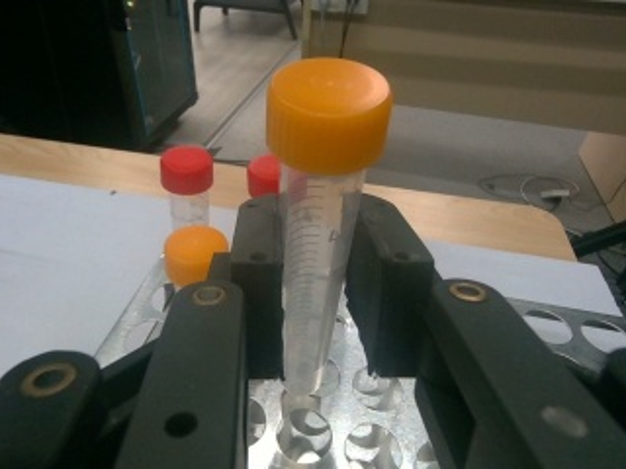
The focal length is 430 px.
<question>So is the point at [362, 409] further from the camera than 8.1 centimetres, would you say? Reply YES or NO.</question>
<answer>YES</answer>
<question>Work out how far the point at [59, 83] is from the camera's viewpoint. Use cm.</question>
<answer>127.8</answer>
<question>Does the point at [114, 204] or the point at [126, 34] sit farther from the camera?</question>
<answer>point at [126, 34]</answer>
<question>In terms of distance from the camera, does the point at [171, 262] exceed the point at [560, 147]? Reply YES or NO.</question>
<answer>NO</answer>
